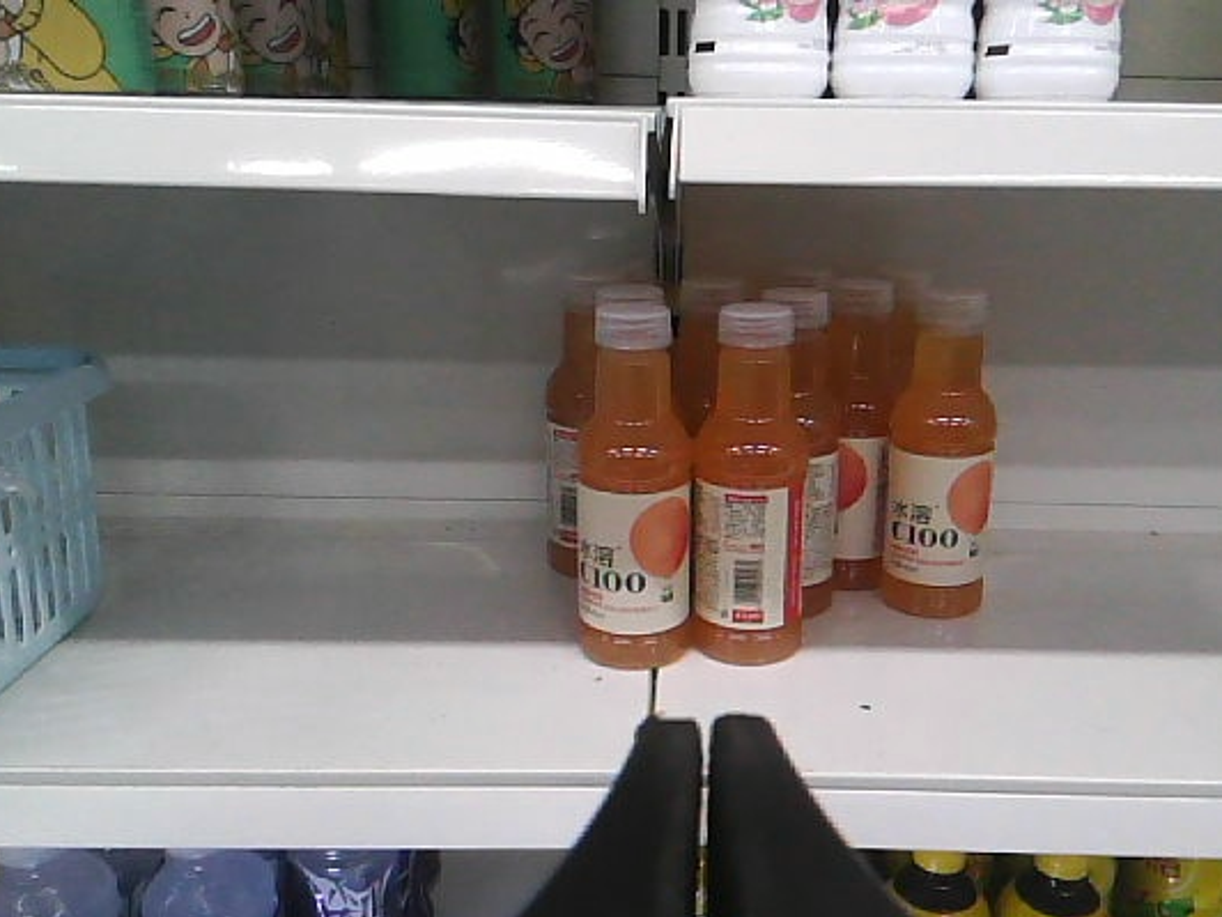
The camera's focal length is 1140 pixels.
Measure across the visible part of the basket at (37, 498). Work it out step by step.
Physical size ≈ 17.8 cm
Endpoints: (37, 350), (37, 658)
Size in pixels = 658 − 350 = 308 px
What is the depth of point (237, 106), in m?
0.418
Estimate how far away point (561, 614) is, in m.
0.697
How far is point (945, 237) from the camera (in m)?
0.792
